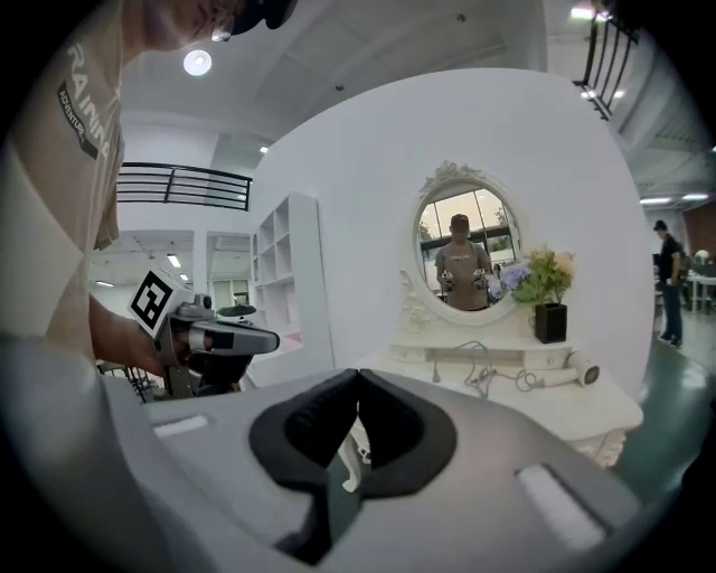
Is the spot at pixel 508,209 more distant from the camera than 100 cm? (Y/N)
N

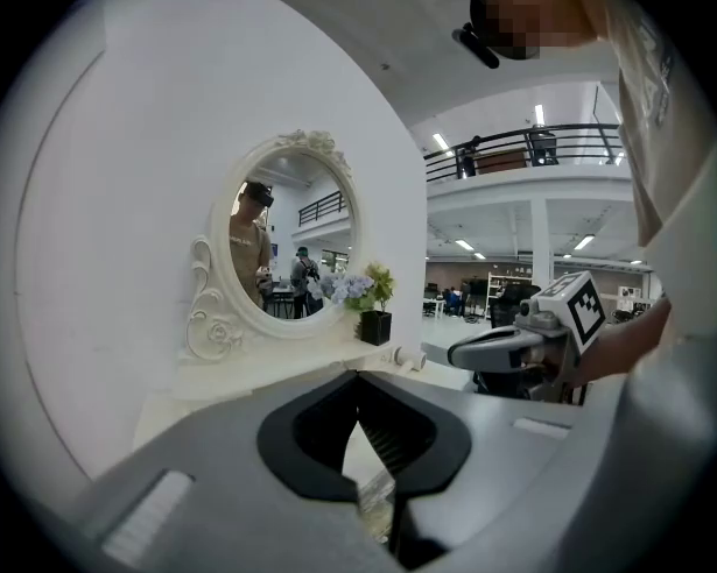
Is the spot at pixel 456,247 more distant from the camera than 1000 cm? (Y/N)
N

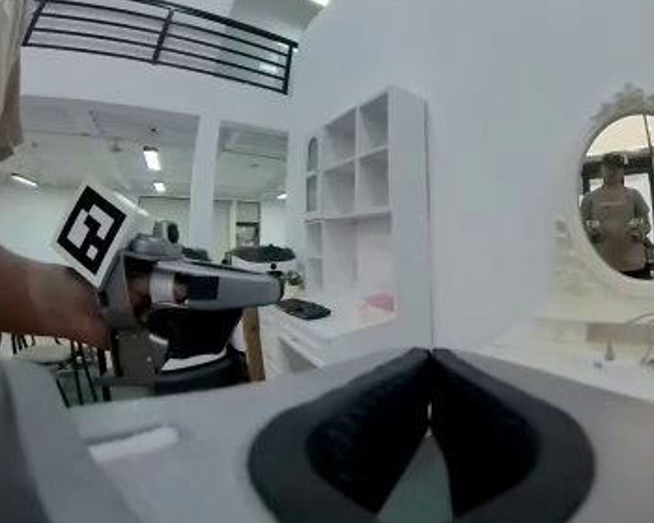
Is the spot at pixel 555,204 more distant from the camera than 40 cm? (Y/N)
Y

